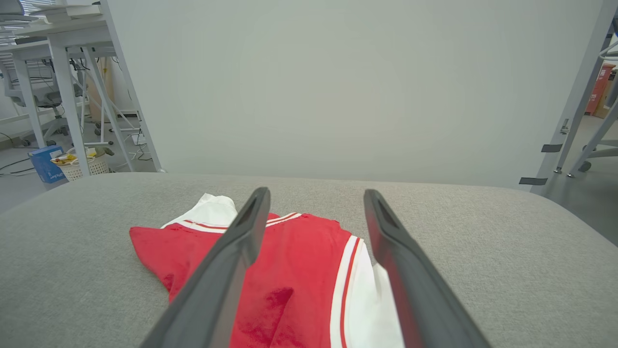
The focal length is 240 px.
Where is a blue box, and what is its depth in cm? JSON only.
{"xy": [50, 173], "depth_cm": 139.7}
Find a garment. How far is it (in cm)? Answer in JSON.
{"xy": [314, 303], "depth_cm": 19.7}
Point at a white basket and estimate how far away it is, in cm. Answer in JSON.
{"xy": [97, 165], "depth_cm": 133.2}
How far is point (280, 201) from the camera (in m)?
0.403
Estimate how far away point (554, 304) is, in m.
0.223
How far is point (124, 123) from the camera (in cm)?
269.2
